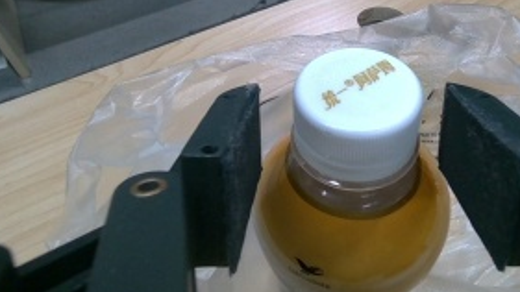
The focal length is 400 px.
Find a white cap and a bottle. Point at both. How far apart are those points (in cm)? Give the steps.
White cap: pixel (359, 95), depth: about 8.9 cm
Bottle: pixel (354, 202), depth: about 9.7 cm
Gap in the image plane: about 2.6 cm
Depth gap = 9.7 - 8.9 = 0.8 cm
Distance = sqrt(gap in the image plane^2 + depth gap^2) = sqrt(2.6^2 + 0.8^2) = 2.7 cm
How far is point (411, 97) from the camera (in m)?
0.087
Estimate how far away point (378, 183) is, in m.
0.091
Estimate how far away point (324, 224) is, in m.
0.101
